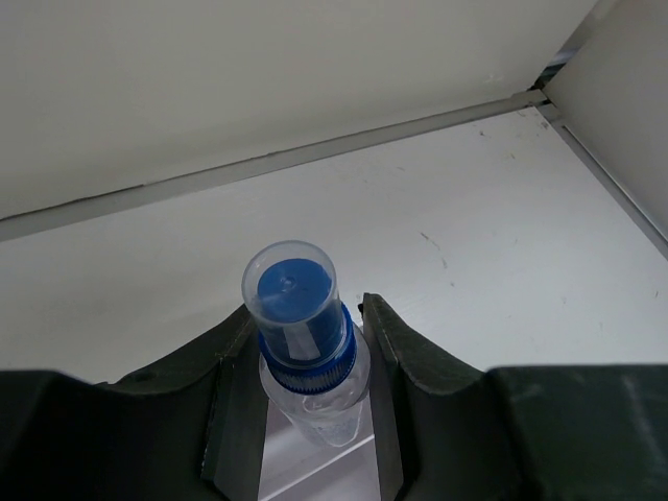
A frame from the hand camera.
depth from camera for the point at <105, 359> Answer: It's 28.8 centimeters away.
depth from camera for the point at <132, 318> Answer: It's 30.4 centimeters away.
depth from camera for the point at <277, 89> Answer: It's 34.9 centimeters away.
